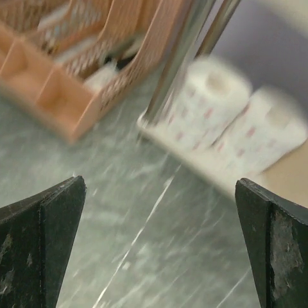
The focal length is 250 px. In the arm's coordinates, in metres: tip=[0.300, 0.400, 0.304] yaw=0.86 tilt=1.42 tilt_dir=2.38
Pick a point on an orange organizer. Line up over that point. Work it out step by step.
Orange organizer: pixel (76, 96)
Going straight down, the gripper lands at: (116, 254)
Error right in the image ≈ -0.103 m
Error up in the image ≈ 0.253 m
Image right, in the arm's axes = (cos(yaw), sin(yaw)) = (cos(0.86), sin(0.86)) = (0.652, 0.758)
Image up, in the arm's axes = (-sin(yaw), cos(yaw)) = (-0.758, 0.652)
Move = error right × image right + error up × image up = -0.103 × (0.652, 0.758) + 0.253 × (-0.758, 0.652) = (-0.259, 0.087) m
Goal = tip + move = (0.300, 0.400) + (-0.259, 0.087) = (0.041, 0.487) m
Length of the move = √((-0.259)² + 0.087²) = 0.273 m
Lined up before moving (within 0.02 m)? 0.273 ≥ 0.02, so no
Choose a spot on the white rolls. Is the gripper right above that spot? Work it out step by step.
White rolls: pixel (217, 96)
Going straight down, the gripper lands at: (116, 254)
Error right in the image ≈ 0.105 m
Error up in the image ≈ 0.192 m
Image right, in the arm's axes = (cos(yaw), sin(yaw)) = (cos(0.86), sin(0.86)) = (0.652, 0.758)
Image up, in the arm's axes = (-sin(yaw), cos(yaw)) = (-0.758, 0.652)
Move = error right × image right + error up × image up = 0.105 × (0.652, 0.758) + 0.192 × (-0.758, 0.652) = (-0.077, 0.205) m
Goal = tip + move = (0.300, 0.400) + (-0.077, 0.205) = (0.223, 0.605) m
Length of the move = √((-0.077)² + 0.205²) = 0.219 m
Lined up (within 0.02 m)? 0.219 ≥ 0.02, so no
